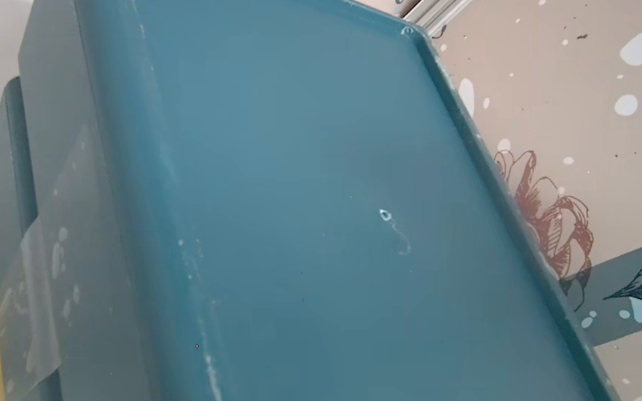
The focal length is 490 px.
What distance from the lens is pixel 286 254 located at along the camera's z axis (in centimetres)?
13.7

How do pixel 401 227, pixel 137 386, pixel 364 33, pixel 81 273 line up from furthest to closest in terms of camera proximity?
pixel 364 33 → pixel 401 227 → pixel 81 273 → pixel 137 386

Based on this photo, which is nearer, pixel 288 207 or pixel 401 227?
pixel 288 207

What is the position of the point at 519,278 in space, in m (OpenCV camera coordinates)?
(0.076, 0.031, 0.225)

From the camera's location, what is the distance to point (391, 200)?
18.7cm

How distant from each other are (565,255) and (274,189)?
0.723 m

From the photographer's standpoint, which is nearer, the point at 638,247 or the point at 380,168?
the point at 380,168

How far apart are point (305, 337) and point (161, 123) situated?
0.209 ft

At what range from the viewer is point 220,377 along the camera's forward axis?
9.7 cm

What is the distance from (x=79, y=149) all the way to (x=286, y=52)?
85mm

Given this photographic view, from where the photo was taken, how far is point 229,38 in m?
0.161

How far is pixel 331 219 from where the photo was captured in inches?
6.22

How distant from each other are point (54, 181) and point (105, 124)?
3.7cm

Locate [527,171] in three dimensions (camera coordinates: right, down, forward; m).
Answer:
(0.283, -0.035, 0.817)

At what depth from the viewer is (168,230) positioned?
4.17 inches

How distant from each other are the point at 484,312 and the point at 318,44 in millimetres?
111

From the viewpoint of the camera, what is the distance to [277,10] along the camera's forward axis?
188mm

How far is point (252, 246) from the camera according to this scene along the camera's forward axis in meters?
0.129

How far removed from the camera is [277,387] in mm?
114

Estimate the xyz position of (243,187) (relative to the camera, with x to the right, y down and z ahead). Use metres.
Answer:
(-0.023, -0.003, 0.136)

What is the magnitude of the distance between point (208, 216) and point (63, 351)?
5.7 centimetres

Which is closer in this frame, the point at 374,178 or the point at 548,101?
the point at 374,178

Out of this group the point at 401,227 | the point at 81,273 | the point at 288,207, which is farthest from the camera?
the point at 401,227
